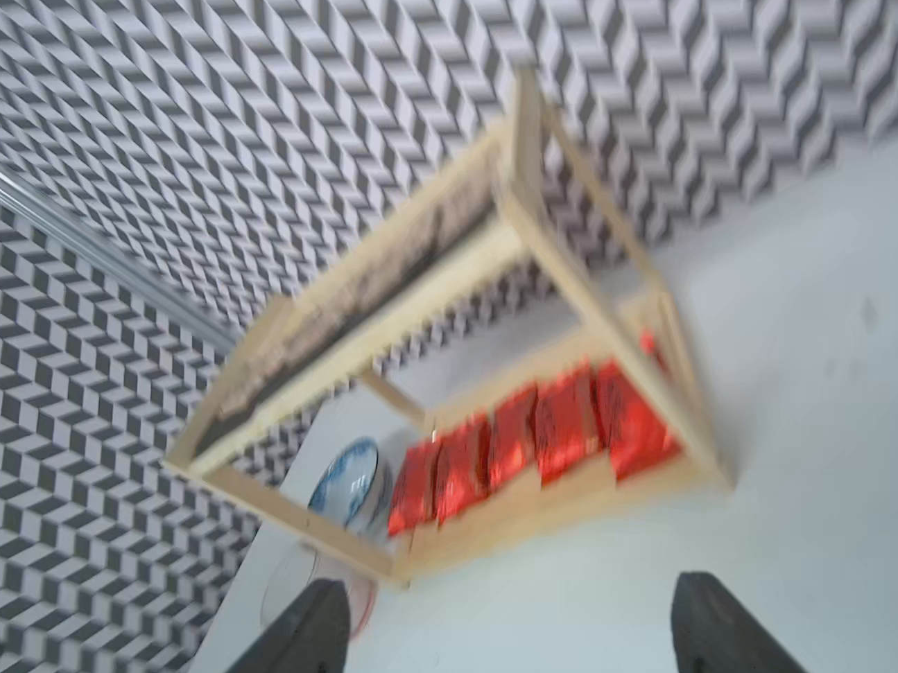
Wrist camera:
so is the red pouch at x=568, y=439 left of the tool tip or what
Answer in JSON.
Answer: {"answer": false}
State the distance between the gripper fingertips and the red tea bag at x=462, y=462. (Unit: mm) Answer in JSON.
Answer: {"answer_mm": 307}
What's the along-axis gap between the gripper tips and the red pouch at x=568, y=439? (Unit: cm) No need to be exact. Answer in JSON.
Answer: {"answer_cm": 20}
